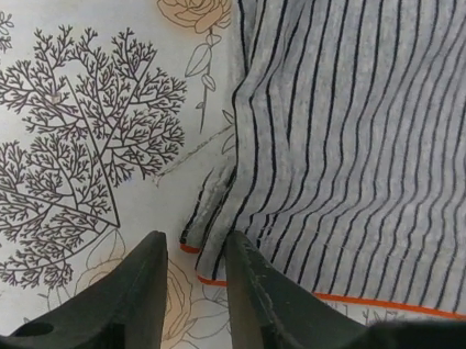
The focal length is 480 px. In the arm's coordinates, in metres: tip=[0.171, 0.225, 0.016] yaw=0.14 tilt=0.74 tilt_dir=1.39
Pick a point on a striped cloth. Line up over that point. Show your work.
Striped cloth: pixel (434, 24)
Spot straight below the gripper: (186, 232)
Gap right in the picture ≈ 0.087 m
Gap up in the picture ≈ 0.068 m
Picture right, in the arm's axes = (cos(yaw), sin(yaw)) = (cos(0.14), sin(0.14)) = (0.990, 0.140)
Picture up, in the arm's axes = (-sin(yaw), cos(yaw)) = (-0.140, 0.990)
Move = gap right × picture right + gap up × picture up = 0.087 × (0.990, 0.140) + 0.068 × (-0.140, 0.990) = (0.077, 0.080) m
New position = tip + move = (0.171, 0.225) + (0.077, 0.080) = (0.248, 0.305) m
Length of the move = √(0.077² + 0.080²) = 0.111 m
Lined up already (within 0.02 m)? 0.111 ≥ 0.02, so no
